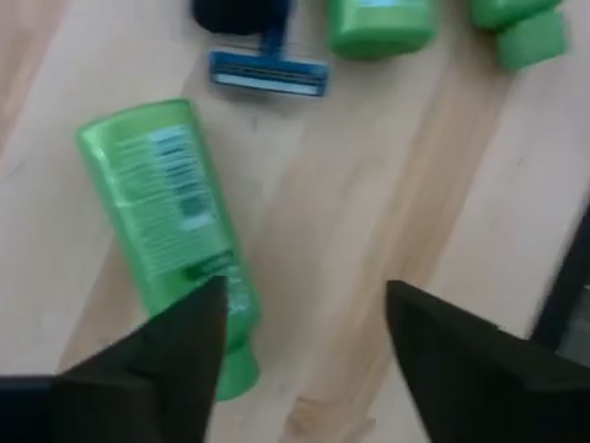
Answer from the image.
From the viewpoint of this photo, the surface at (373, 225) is 16.8 centimeters away.
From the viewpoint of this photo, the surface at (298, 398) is 16.5 centimeters away.
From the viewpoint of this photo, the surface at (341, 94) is 15.8 centimeters away.
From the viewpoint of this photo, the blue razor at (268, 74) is 13.6 centimeters away.
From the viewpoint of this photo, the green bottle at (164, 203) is 11.7 centimeters away.
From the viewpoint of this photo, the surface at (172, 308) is 8.3 centimeters away.
